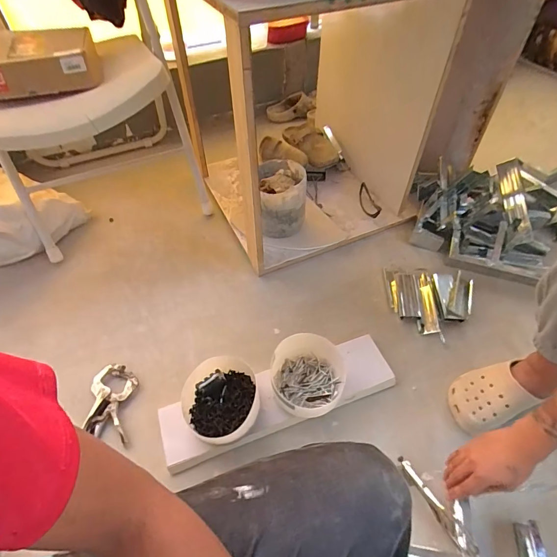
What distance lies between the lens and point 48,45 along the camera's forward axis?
760 millimetres

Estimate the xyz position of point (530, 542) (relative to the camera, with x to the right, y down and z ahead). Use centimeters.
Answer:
(40.0, 41.9, 56.8)

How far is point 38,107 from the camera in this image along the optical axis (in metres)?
0.754

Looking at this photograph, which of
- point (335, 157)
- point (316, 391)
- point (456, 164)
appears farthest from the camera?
point (335, 157)

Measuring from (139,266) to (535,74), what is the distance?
63.36 inches

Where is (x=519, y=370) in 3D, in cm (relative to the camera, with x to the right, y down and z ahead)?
(47.7, 18.3, 70.8)

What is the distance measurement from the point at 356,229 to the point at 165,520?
896 millimetres

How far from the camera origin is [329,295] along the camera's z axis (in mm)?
916

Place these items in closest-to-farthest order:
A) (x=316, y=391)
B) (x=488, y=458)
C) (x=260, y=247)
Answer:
(x=488, y=458)
(x=316, y=391)
(x=260, y=247)

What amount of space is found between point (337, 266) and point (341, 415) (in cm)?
39.7

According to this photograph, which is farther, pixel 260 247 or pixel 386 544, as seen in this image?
pixel 260 247

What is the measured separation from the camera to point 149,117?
1.289m

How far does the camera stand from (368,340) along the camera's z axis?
2.683ft

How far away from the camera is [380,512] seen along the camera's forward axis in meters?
0.355

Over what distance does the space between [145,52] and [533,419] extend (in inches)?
44.86

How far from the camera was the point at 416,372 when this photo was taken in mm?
789

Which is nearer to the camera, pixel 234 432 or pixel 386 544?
pixel 386 544

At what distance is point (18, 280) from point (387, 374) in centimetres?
96.8

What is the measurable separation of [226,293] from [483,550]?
0.713 meters

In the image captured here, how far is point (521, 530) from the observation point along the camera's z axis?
1.940ft

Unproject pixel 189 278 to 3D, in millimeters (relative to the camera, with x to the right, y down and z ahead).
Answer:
(-245, 1, 981)

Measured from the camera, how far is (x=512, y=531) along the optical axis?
59.7 centimetres
